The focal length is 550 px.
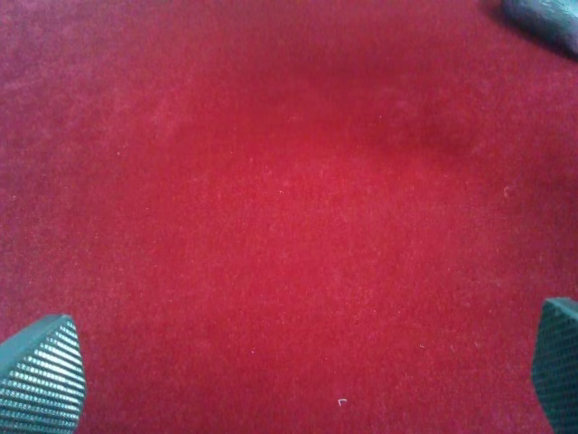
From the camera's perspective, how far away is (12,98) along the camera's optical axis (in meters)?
0.500

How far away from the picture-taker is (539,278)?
40.5cm

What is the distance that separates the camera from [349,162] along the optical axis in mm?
464

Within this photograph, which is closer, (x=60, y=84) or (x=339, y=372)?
(x=339, y=372)

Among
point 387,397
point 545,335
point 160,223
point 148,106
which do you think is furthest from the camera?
point 148,106

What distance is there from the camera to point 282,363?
367 millimetres

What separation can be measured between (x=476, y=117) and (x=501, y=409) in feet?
0.840

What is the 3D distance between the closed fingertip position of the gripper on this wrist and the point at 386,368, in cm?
26.3

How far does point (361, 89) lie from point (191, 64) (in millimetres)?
163

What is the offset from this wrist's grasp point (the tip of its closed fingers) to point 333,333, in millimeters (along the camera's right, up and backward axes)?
(25, -51, -259)

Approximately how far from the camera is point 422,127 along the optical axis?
0.486 meters

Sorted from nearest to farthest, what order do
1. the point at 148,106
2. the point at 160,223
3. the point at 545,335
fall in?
the point at 545,335
the point at 160,223
the point at 148,106

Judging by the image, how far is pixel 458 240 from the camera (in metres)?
0.422

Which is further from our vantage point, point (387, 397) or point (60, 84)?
point (60, 84)

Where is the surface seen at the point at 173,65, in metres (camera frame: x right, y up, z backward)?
(-0.112, 0.145, -0.527)

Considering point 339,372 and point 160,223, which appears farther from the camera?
point 160,223

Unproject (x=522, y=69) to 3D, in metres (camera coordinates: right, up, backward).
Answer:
(0.219, 0.142, -0.529)

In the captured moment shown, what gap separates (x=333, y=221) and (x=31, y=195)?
240 millimetres

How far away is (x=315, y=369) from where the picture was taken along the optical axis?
1.197 ft

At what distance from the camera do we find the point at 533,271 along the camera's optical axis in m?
0.408

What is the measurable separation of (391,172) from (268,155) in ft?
0.341

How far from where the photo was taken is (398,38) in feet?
1.814

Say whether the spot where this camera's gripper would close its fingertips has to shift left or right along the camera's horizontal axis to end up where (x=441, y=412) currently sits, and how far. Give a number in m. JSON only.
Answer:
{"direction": "right", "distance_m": 0.091}

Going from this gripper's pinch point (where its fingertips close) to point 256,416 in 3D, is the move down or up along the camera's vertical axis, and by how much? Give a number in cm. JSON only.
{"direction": "down", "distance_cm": 9.7}

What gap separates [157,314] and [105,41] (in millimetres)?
301

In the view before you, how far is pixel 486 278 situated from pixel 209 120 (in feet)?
0.869

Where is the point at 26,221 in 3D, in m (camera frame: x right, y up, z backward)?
(-0.204, -0.002, -0.428)
